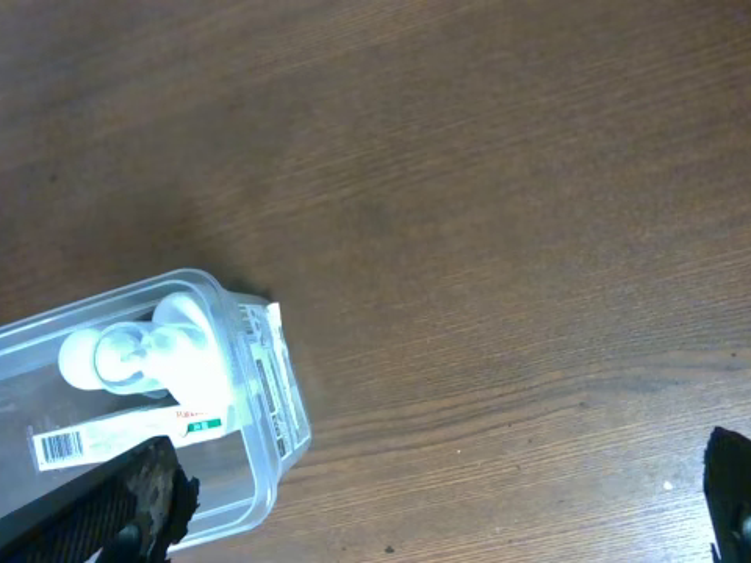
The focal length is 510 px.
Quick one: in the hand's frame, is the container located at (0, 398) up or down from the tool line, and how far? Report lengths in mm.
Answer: Down: 163 millimetres
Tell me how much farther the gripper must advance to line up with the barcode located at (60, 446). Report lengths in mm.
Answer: Approximately 161 millimetres
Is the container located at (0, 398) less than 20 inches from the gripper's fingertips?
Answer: Yes
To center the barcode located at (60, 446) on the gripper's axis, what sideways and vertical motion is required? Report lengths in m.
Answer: Left: 0.220 metres; down: 0.147 metres
